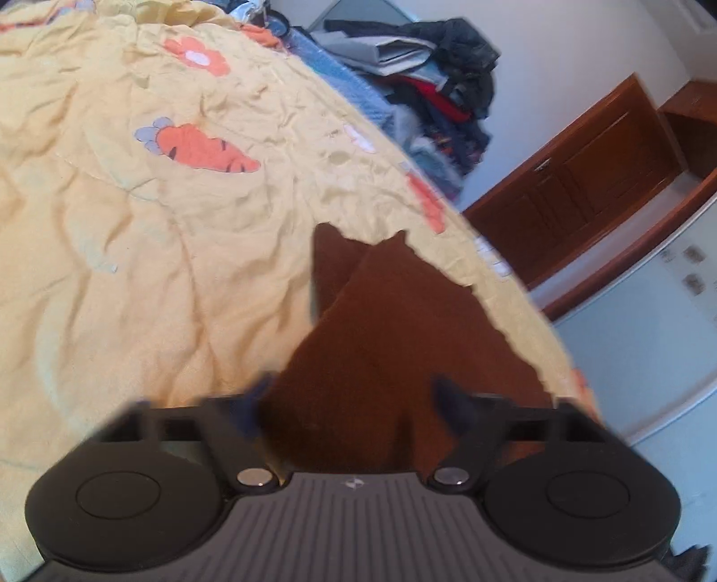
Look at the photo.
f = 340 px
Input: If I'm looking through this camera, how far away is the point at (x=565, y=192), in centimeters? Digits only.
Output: 204.7
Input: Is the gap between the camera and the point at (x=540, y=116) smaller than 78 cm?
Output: no
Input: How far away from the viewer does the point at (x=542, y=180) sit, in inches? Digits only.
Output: 80.9
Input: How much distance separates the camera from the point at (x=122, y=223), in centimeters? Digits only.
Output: 13.7
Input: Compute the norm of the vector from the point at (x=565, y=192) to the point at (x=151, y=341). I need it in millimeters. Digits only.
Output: 2674
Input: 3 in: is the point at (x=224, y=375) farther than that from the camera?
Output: yes
